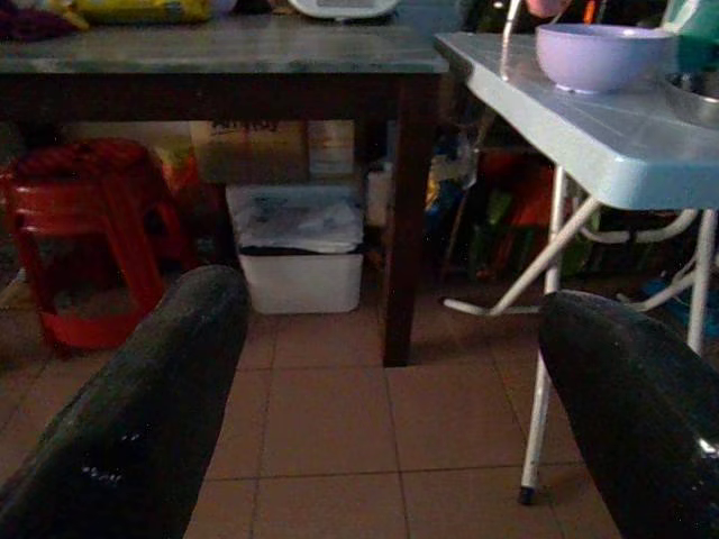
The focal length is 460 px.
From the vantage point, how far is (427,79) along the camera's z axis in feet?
2.251

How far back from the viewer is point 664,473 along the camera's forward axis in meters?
0.063

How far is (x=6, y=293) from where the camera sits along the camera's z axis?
3.942 ft

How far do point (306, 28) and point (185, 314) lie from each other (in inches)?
37.65

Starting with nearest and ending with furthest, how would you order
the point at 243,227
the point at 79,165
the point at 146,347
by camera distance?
the point at 146,347 → the point at 79,165 → the point at 243,227

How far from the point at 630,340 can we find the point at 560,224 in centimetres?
85.3

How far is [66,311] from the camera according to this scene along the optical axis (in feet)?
3.861

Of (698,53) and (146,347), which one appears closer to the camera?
(146,347)

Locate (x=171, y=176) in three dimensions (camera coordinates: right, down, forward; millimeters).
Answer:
(-541, -262, 1273)

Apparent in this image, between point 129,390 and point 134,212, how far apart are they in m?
0.981

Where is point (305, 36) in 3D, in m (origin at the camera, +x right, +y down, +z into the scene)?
(-0.105, -0.421, 0.813)

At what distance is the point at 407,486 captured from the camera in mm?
868

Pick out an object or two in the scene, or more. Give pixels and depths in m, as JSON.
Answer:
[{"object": "bowl", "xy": [600, 56], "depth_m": 0.473}]

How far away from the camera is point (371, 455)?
3.007 feet

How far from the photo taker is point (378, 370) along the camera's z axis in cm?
109.0

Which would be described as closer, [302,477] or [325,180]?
[302,477]

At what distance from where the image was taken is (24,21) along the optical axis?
740 millimetres

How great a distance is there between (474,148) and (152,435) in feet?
3.615
